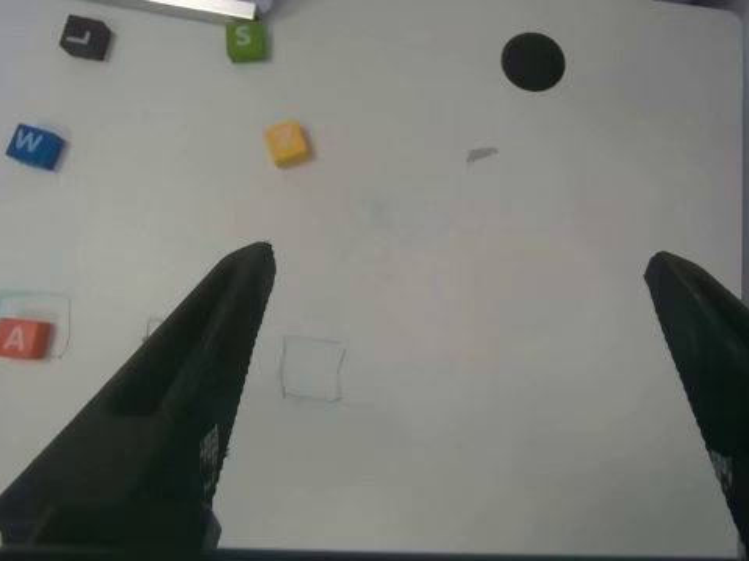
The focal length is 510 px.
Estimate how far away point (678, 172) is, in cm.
45.5
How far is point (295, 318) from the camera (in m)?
0.42
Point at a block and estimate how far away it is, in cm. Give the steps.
Location: (21, 334)
Opposite edges: (20, 357), (24, 320)
Span in pixels = sqrt((24 - 20)^2 + (357 - 320)^2) = 37 px
Real span: about 2.9 cm
Depth = focal length * real span / span in pixels = 510 * 2.9 / 37 = 40.0 cm
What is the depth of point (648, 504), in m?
0.41
